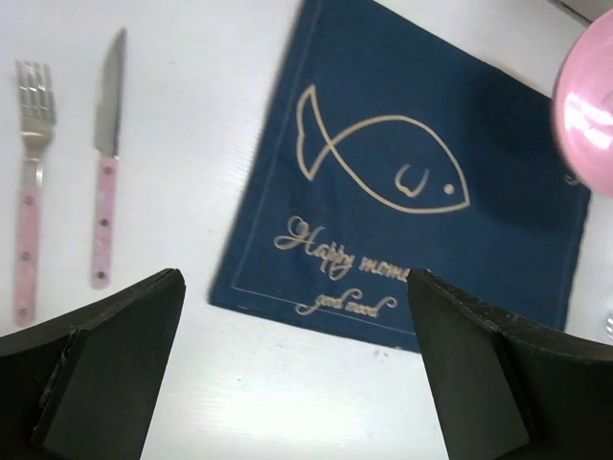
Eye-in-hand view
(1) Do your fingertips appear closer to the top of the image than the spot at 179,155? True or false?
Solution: False.
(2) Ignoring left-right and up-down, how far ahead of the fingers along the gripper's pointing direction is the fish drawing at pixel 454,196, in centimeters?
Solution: 23.4
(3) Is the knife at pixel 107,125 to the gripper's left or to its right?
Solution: left
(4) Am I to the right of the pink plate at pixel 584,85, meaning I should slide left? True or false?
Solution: False.
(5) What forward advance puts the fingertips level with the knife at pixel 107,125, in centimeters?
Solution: 20.3
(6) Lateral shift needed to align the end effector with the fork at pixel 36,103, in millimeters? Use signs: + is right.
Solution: -223
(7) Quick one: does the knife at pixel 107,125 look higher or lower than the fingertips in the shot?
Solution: Higher.
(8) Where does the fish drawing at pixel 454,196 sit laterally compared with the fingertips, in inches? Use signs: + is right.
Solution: +7.1
